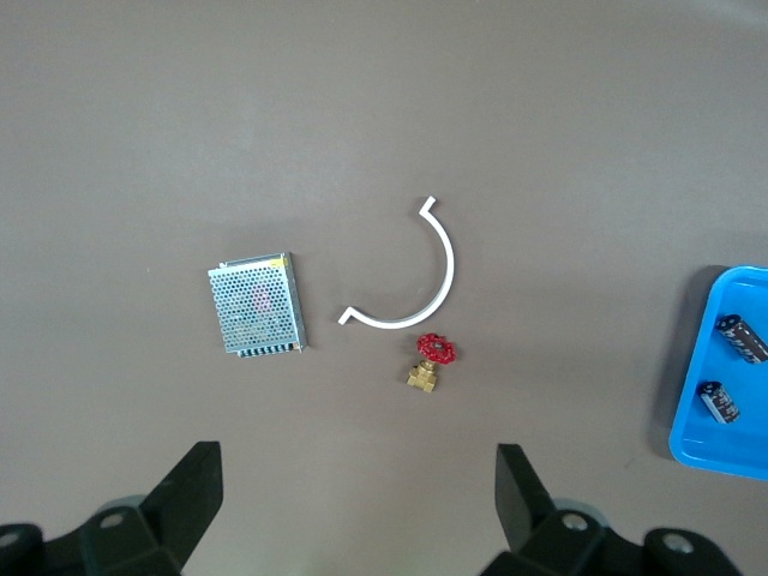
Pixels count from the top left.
Euclidean distance to the white curved bracket from fingertips: 433 millimeters
